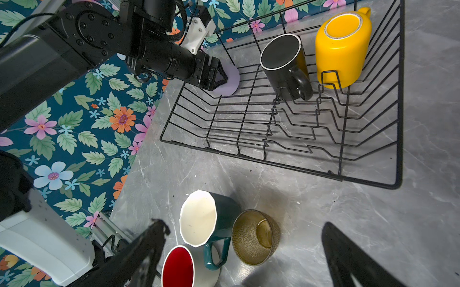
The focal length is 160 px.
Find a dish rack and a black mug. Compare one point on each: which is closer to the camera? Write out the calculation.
Dish rack: at (334, 135), depth: about 31.9 cm
Black mug: at (283, 64), depth: about 28.7 cm
Depths: 28.7 < 31.9
Closer to the camera: black mug
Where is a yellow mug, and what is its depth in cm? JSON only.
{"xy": [344, 34], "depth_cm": 25.0}
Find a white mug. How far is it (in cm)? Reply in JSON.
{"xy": [184, 272], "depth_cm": 33.3}
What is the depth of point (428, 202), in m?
0.23
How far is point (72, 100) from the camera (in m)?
0.56
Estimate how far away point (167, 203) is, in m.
0.48
